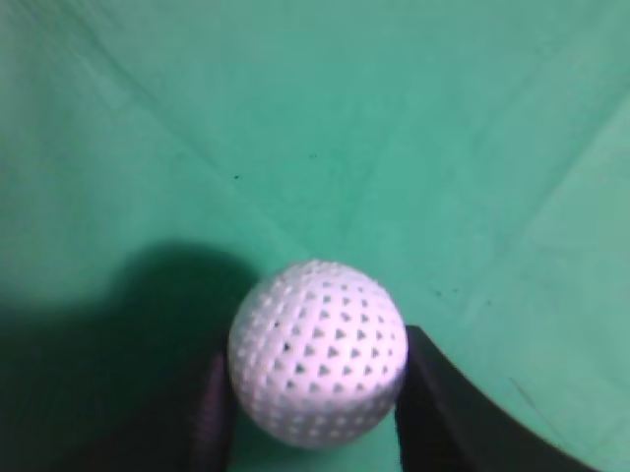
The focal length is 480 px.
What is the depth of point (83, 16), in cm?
18.4
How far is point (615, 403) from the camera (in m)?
0.16
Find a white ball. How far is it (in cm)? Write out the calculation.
Location: (318, 349)
Endpoints: (239, 398), (396, 311)
Span in pixels = √((396 - 239)² + (398 - 311)²) = 179 px
Real span ≈ 3.8 cm
Depth = focal length × real span / span in pixels = 480 × 3.8 / 179 = 10.2 cm
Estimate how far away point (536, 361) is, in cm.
16.6
